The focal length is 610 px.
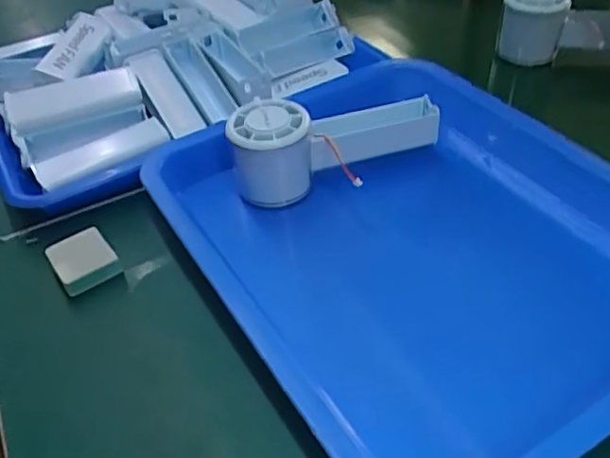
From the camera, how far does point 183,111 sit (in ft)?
1.638

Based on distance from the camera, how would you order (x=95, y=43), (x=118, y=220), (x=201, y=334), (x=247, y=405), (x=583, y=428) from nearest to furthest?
(x=583, y=428), (x=247, y=405), (x=201, y=334), (x=118, y=220), (x=95, y=43)

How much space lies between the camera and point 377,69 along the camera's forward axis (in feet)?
1.754

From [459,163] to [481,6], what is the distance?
0.678 metres

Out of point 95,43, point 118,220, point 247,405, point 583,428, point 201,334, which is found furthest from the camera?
point 95,43

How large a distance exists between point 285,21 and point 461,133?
0.217 metres

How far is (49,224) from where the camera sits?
1.424 feet

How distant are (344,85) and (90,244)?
24.3 centimetres

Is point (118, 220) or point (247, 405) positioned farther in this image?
point (118, 220)

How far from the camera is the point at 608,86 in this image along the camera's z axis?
59.7 centimetres

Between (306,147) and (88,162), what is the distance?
0.563ft

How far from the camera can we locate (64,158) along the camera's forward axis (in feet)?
1.526

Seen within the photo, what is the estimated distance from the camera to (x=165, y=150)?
17.99 inches

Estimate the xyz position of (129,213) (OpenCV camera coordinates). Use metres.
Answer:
(-0.128, -0.011, 0.446)

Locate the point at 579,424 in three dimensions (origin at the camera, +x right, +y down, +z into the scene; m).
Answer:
(0.121, 0.086, 0.270)

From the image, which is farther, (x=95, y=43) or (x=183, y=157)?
(x=95, y=43)

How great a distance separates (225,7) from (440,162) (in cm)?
26.2

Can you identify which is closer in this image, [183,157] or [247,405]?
[247,405]

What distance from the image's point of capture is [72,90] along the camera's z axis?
487 millimetres

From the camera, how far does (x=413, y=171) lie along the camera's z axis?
462 mm

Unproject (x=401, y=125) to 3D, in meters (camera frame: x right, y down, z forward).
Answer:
(0.070, -0.075, 0.442)

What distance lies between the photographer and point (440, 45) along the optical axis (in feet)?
3.517

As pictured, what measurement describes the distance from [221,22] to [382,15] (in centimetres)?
40.6
